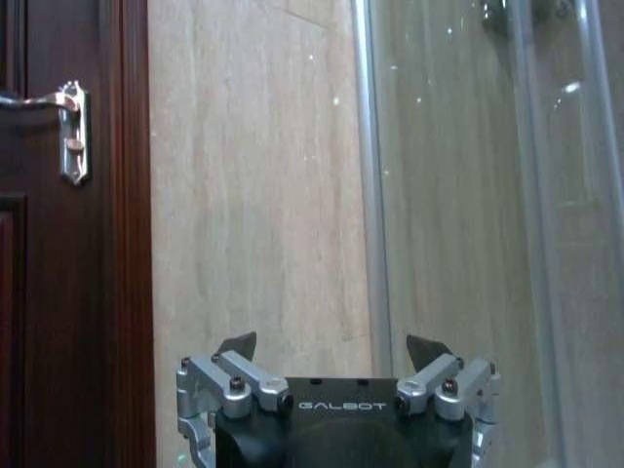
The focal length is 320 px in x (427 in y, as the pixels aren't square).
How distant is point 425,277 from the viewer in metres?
0.72

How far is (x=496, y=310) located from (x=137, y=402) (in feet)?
2.12

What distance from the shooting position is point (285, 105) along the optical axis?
0.75 meters

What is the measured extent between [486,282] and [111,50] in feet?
2.48

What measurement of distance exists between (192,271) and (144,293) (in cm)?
8.9

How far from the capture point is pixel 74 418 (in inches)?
23.22

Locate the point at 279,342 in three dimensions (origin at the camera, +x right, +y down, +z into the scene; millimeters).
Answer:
(-80, 173, 701)

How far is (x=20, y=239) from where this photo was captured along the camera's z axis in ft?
1.88

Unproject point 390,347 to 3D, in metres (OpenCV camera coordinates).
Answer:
(0.185, 0.205, 0.794)

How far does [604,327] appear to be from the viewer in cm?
47.2

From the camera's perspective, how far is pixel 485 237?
1.979 ft

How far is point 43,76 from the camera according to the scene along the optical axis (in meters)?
0.60

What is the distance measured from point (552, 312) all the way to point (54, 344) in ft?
2.84

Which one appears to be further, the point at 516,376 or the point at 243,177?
the point at 243,177

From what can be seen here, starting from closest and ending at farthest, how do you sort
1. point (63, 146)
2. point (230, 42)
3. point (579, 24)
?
point (579, 24), point (63, 146), point (230, 42)

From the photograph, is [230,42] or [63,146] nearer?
[63,146]

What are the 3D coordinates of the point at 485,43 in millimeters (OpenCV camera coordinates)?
(323, -278, 609)

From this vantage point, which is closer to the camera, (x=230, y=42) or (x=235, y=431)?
(x=235, y=431)

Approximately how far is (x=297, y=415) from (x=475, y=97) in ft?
2.12

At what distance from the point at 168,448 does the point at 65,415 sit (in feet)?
0.64

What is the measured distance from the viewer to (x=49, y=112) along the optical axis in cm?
60.2

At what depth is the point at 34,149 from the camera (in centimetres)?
59.1

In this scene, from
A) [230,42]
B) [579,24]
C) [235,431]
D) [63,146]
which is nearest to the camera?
[235,431]
